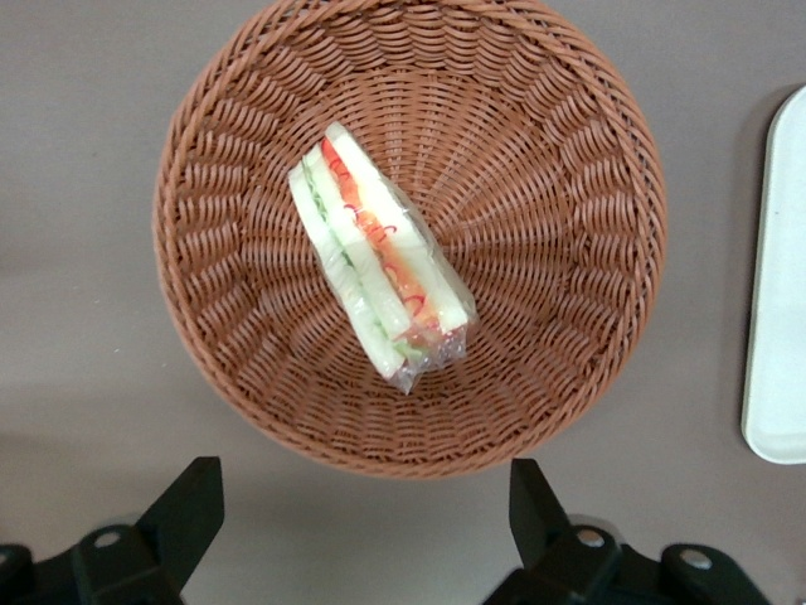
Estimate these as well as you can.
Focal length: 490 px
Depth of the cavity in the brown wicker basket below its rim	2 inches
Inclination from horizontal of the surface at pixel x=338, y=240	46°
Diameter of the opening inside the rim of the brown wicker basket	11 inches
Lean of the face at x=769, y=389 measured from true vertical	90°
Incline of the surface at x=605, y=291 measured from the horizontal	61°
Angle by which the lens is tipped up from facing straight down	16°
